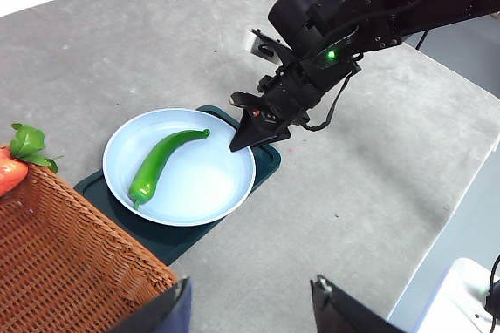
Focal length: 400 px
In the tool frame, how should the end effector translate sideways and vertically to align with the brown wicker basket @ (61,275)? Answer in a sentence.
It's 0.208 metres left and 0.146 metres down.
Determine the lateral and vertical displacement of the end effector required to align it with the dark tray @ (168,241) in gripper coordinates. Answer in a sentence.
Move the gripper 0.105 metres left and 0.137 metres down.
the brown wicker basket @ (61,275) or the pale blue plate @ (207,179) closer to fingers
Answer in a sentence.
The brown wicker basket — that one's closer.
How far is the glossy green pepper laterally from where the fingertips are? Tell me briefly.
About 0.138 metres left, I think.
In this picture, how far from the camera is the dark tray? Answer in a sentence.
The dark tray sits about 0.490 metres away.
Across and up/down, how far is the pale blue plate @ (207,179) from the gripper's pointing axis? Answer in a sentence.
Go 0.066 metres left and 0.083 metres down.
